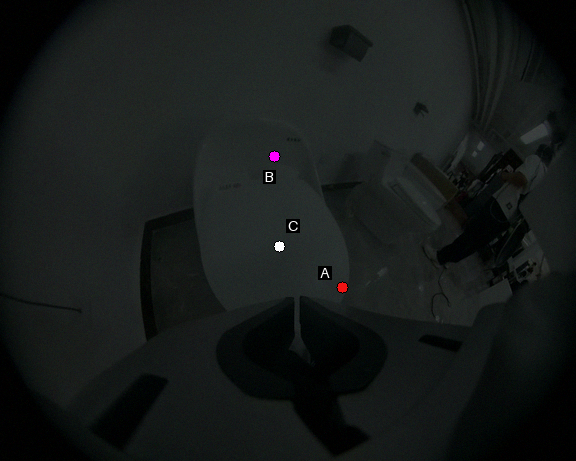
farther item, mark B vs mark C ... mark B
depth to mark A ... 12 inches
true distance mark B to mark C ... 12 inches
